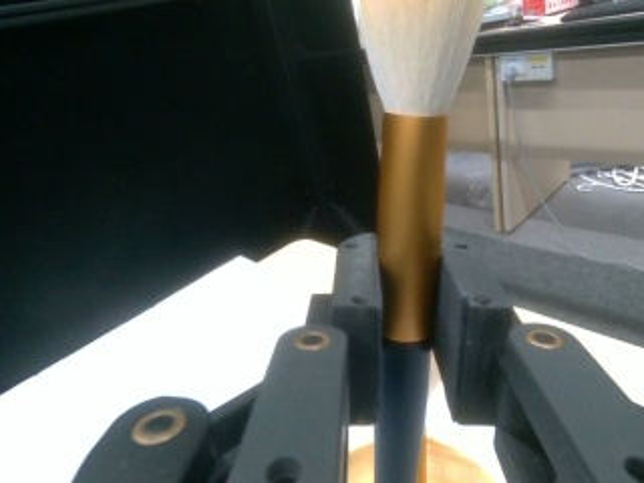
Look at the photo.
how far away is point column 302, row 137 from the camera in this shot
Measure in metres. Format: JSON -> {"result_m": 1.37}
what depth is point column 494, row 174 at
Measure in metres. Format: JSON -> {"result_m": 1.61}
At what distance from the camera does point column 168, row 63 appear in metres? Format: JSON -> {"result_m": 1.13}
